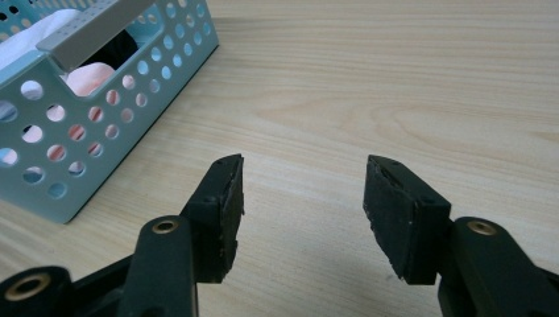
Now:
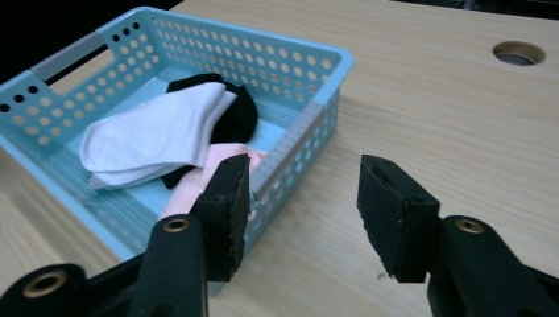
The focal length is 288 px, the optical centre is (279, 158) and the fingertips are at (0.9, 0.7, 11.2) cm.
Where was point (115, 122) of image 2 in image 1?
out of view
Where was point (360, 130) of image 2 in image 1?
[245, 40]
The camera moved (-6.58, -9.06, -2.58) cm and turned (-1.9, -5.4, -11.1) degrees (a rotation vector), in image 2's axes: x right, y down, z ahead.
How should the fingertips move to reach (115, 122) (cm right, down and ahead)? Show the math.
Same point in image 1: out of view, so can't triangulate
Depth by eye ≈ 29.4 cm
Right of the camera ≈ -16.9 cm
Down from the camera ≈ -3.7 cm
From the fingertips = (right, down, depth) - fingertips = (-16.9, -3.7, 29.4) - (0.9, 0.7, 11.2) = (-17.8, -4.4, 18.2) cm
Is that point where the fingertips would close? no
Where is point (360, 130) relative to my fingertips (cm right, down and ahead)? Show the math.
Same point in image 1: (245, 40)
Lens distortion: small
Corrected for the turn = (245, 40) rotated by (1.9, 5.4, 11.1) degrees = (296, 27)
Shift in y = 27 - 130 = -103 px
Pixels from centre = 27 - 158 = -131 px
Depth = (focal length · move down - pixels from centre · move ahead) / shift = (288 · (-9.06) - (-131) · (-2.58)) / (-103) = (-2609.28 - 337.98) / (-103) = -2947.26 / (-103) = 28.6 cm
Right of the camera = (x - centre x) · depth / focal length = (360 - 279) · 28.6 / 288 = 8.0 cm
Down from the camera = (y - centre y) · depth / focal length = (130 - 158) · 28.6 / 288 = -2.8 cm
From the fingertips = (right, down, depth) - fingertips = (8.0, -2.8, 28.6) - (0.9, 0.7, 11.2) = (7.1, -3.5, 17.4) cm
Is that point where the fingertips would close? no
